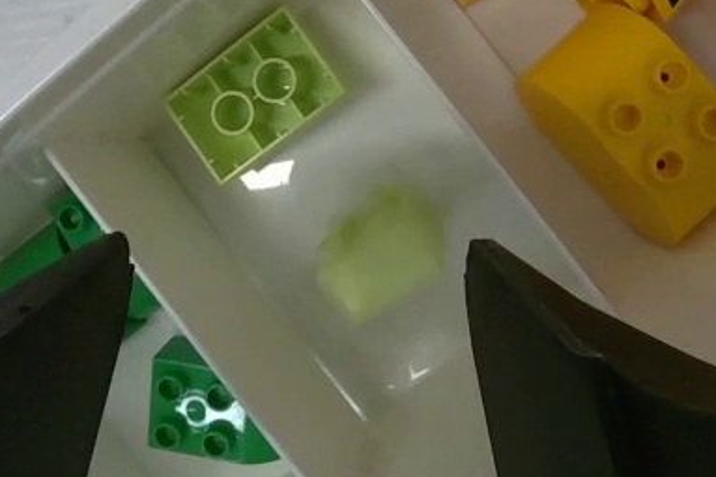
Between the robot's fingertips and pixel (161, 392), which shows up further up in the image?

The robot's fingertips.

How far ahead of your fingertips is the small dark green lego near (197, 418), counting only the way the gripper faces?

0.6 cm.

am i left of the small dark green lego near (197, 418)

No.

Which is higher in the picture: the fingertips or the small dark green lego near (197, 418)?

The fingertips.

